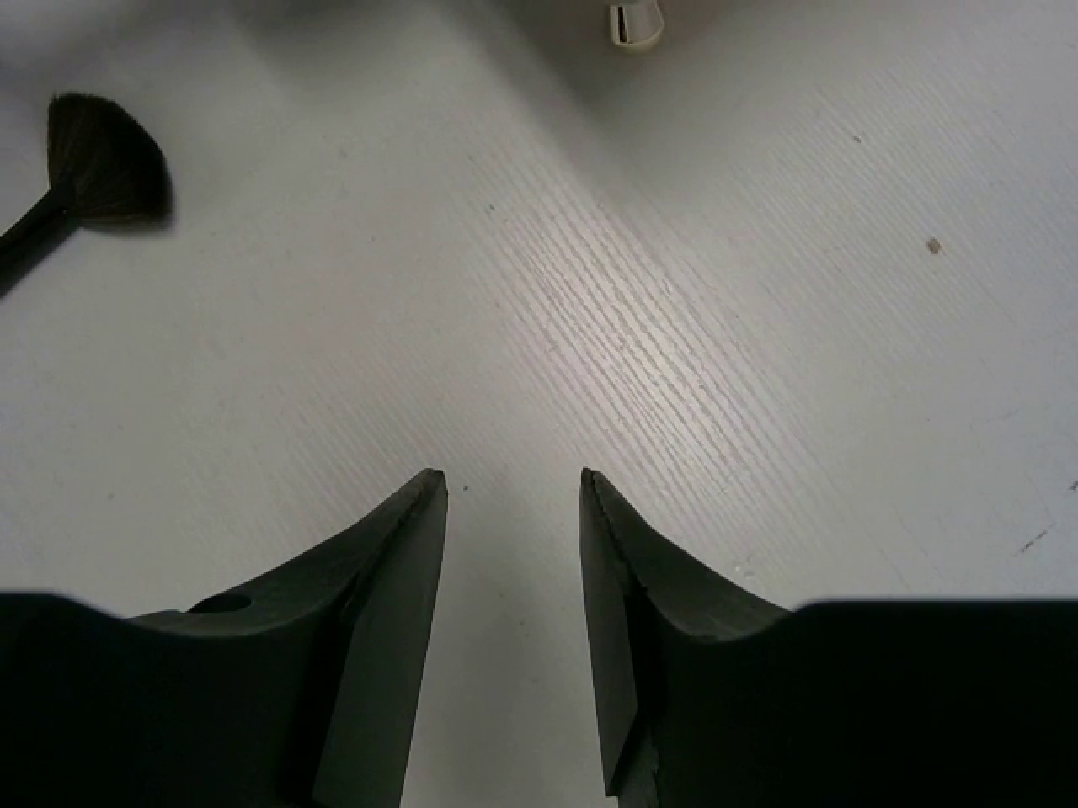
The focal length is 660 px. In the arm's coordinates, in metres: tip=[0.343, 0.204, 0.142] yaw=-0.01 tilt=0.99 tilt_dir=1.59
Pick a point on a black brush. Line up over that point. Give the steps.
Black brush: pixel (106, 167)
Going straight down, the gripper lands at: (537, 486)
Gap right in the image ≈ -0.184 m
Gap up in the image ≈ 0.133 m
Image right, in the arm's axes = (cos(yaw), sin(yaw)) = (cos(-0.01), sin(-0.01)) = (1.000, -0.010)
Image up, in the arm's axes = (-sin(yaw), cos(yaw)) = (0.010, 1.000)
Move = gap right × image right + gap up × image up = -0.184 × (1.000, -0.010) + 0.133 × (0.010, 1.000) = (-0.183, 0.135) m
New position = tip + move = (0.343, 0.204) + (-0.183, 0.135) = (0.160, 0.339) m
Distance to move = √((-0.183)² + 0.135²) = 0.227 m
Already lined up (within 0.02 m)? 0.227 ≥ 0.02, so no
